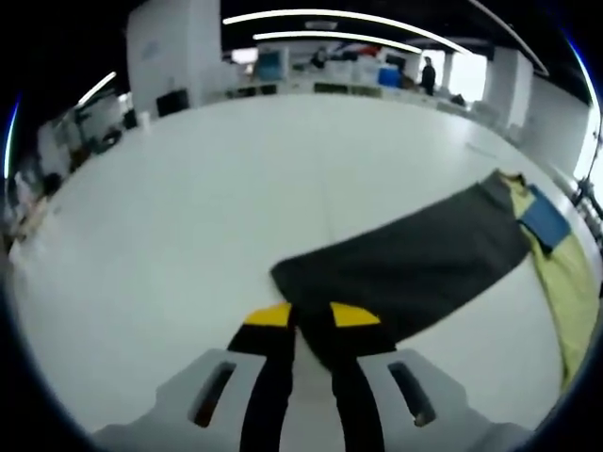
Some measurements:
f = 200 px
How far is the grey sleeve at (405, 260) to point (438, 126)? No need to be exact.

about 62 centimetres

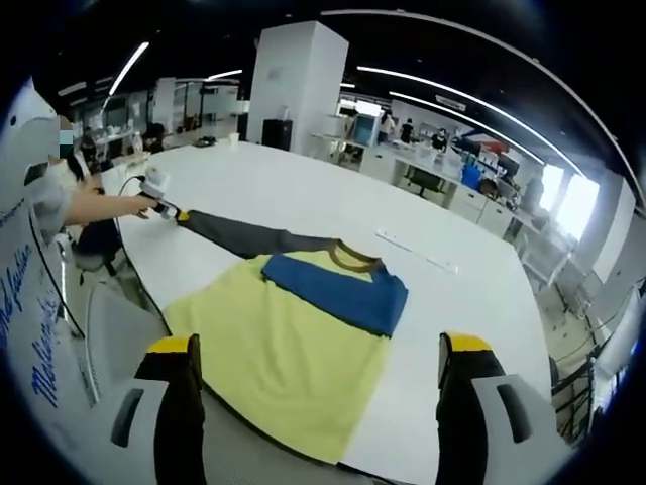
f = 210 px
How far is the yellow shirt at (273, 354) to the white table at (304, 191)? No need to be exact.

about 67 centimetres

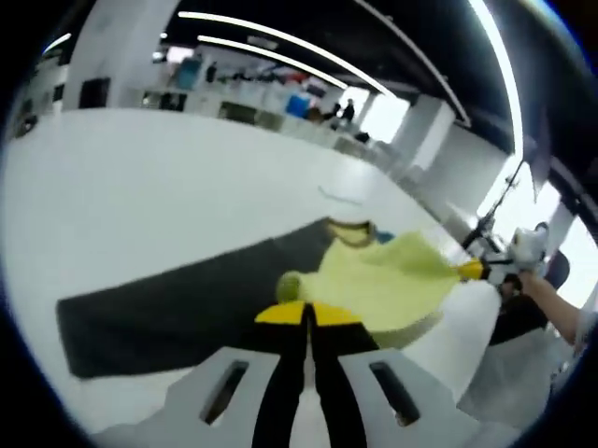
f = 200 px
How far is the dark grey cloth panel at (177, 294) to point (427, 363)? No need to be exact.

about 35 centimetres

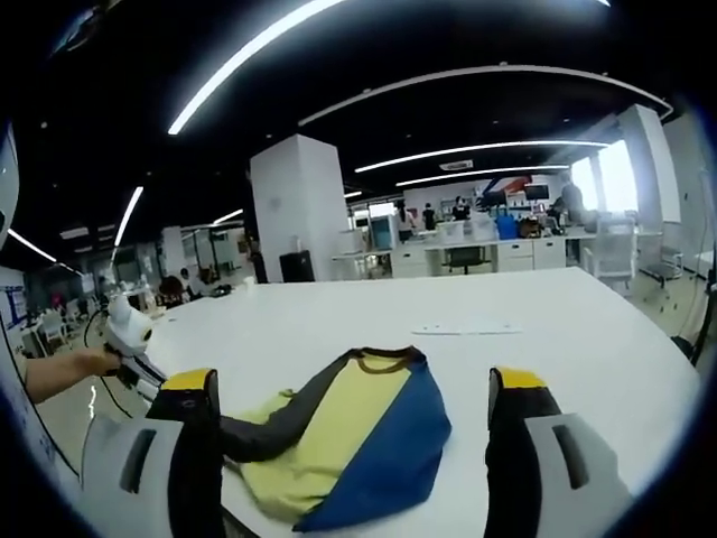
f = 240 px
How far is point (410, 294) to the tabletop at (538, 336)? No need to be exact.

about 58 centimetres

